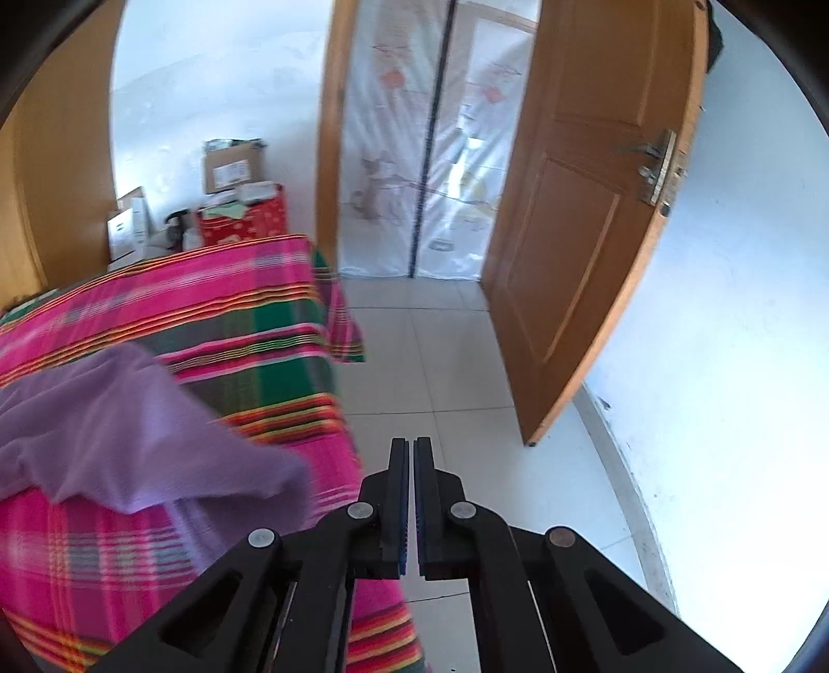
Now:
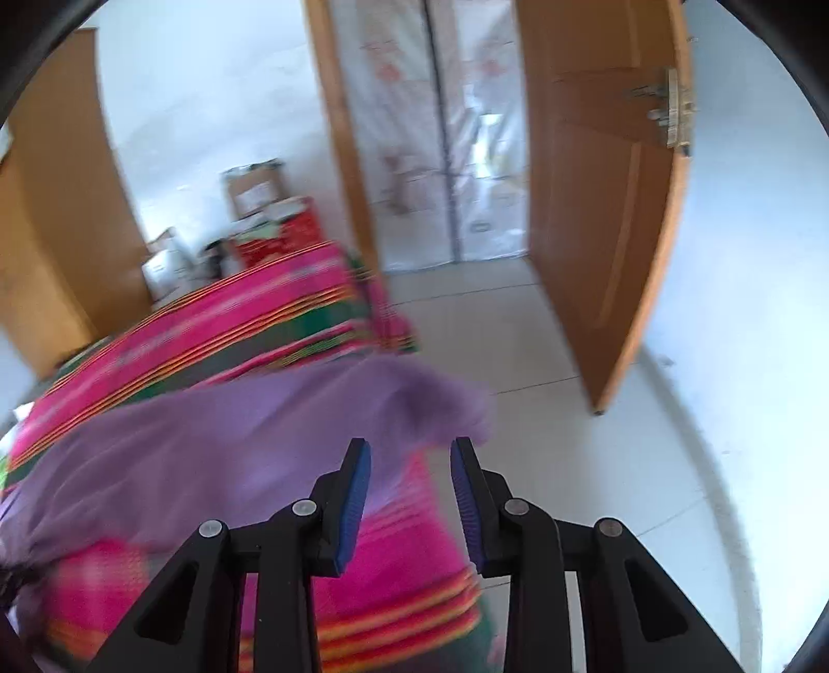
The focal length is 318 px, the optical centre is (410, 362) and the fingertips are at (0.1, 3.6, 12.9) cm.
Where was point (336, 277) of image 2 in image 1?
[302, 273]
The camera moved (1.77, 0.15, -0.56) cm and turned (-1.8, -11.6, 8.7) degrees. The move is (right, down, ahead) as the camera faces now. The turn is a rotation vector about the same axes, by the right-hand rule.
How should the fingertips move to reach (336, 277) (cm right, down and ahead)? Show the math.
Same point in image 1: (302, 273)
Lens distortion: too large to triangulate
Depth by eye: about 30.8 cm
Right of the camera: about -7.5 cm
Down from the camera: about -8.7 cm
Offset = (right, down, depth) - fingertips = (-7.5, -8.7, 30.8) - (0.1, 3.6, 12.9) = (-7.6, -12.3, 17.9) cm
Between the fingers? no
